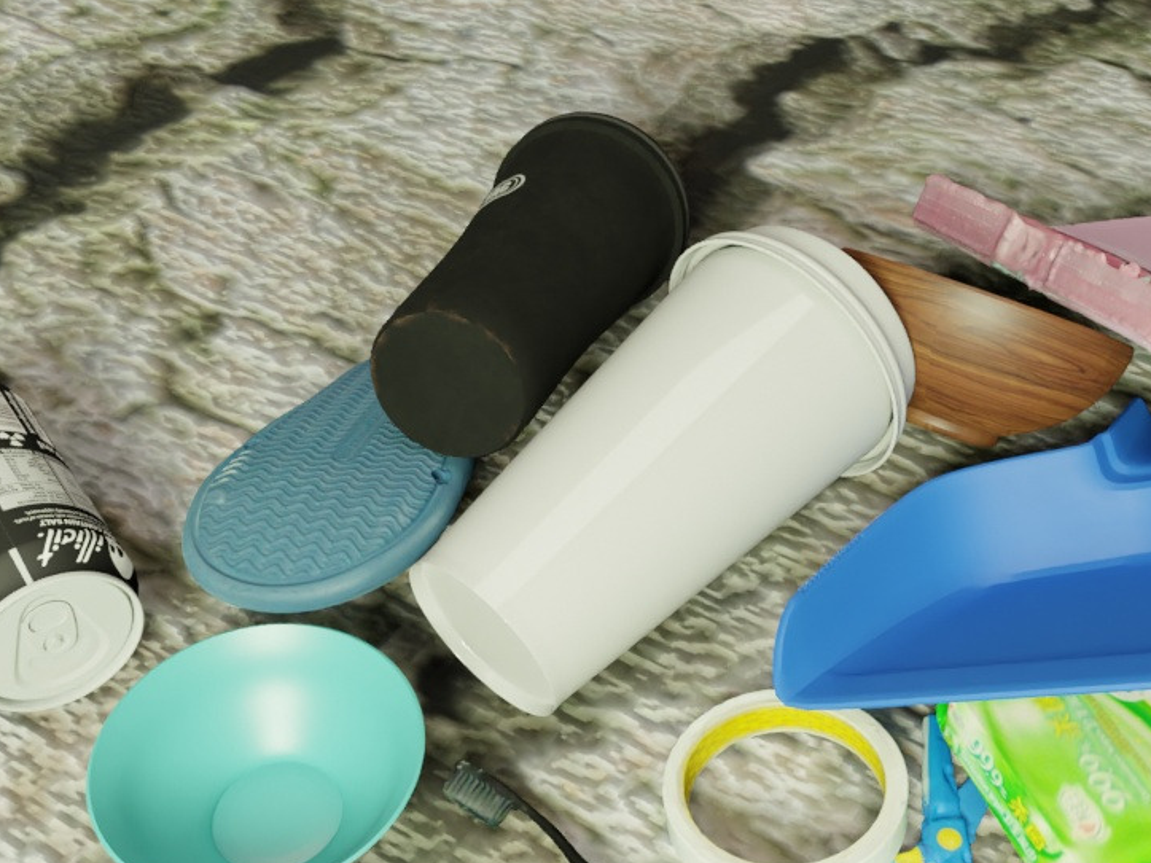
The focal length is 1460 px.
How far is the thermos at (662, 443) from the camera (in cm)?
63.3
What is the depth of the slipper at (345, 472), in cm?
66.0
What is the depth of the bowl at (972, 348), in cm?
70.6
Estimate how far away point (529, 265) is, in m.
0.64
